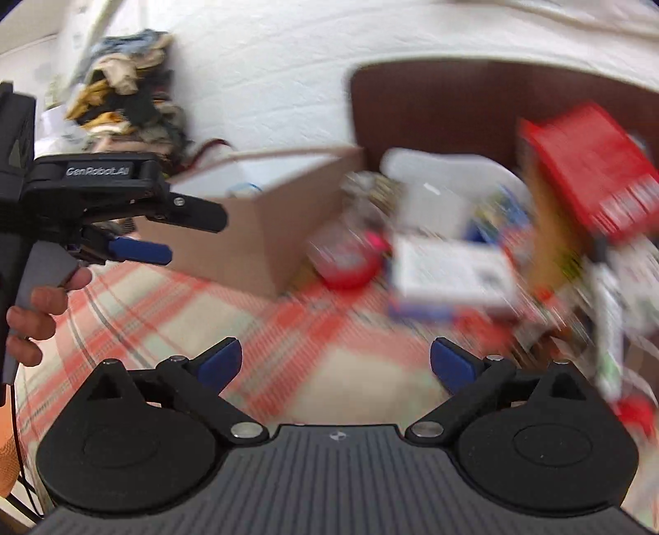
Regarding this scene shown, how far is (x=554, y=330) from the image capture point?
195 millimetres

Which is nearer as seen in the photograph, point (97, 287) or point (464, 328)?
point (464, 328)

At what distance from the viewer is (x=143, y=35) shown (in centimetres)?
48.8

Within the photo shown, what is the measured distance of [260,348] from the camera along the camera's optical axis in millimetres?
275

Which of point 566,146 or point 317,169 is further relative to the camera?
point 317,169

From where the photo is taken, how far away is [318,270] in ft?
1.074

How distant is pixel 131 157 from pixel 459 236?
0.334 metres

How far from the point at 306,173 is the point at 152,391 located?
1.005 ft

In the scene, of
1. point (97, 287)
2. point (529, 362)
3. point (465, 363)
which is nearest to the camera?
point (465, 363)

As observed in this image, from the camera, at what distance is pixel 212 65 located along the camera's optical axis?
54.1 centimetres

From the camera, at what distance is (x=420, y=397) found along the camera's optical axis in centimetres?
20.6

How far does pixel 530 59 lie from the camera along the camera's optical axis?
10.73 inches

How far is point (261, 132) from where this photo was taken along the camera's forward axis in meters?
0.571

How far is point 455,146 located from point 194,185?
0.456 meters

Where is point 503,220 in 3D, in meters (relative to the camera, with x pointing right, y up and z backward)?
(0.191, 0.053, -0.319)

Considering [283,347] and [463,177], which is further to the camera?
[463,177]

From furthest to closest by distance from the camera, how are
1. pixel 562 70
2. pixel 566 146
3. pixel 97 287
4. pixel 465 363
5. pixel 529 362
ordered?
pixel 97 287 > pixel 562 70 > pixel 566 146 > pixel 529 362 > pixel 465 363

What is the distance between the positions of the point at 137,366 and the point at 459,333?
32.1 cm

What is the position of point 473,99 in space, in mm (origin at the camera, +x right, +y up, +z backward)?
(178, 220, -333)

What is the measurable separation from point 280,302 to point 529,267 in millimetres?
251

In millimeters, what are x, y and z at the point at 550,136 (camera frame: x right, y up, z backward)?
(209, 128, -230)

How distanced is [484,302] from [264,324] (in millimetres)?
210

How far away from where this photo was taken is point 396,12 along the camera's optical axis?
1.082 feet
